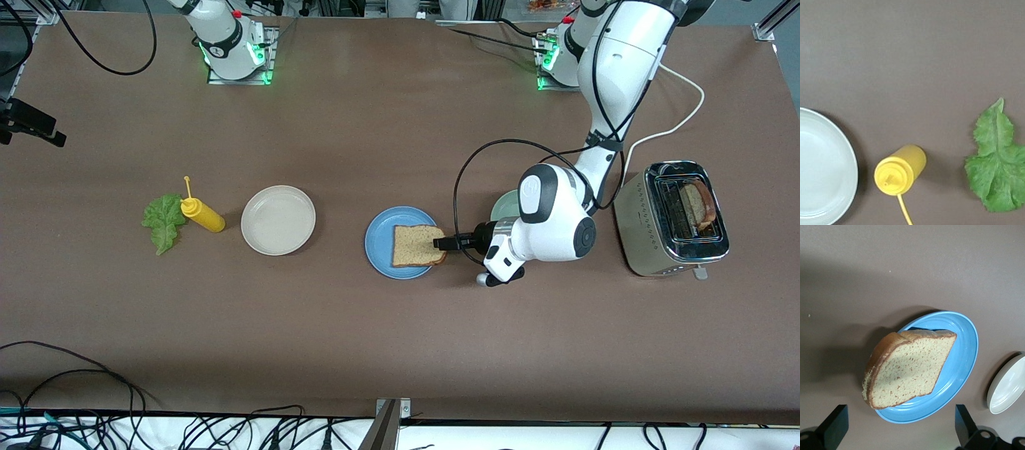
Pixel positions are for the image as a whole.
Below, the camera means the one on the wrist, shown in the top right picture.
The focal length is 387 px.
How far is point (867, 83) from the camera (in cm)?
58.2
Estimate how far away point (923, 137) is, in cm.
59.3
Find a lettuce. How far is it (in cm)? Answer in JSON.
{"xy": [1006, 166], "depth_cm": 57.7}
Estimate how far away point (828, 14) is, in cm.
56.6
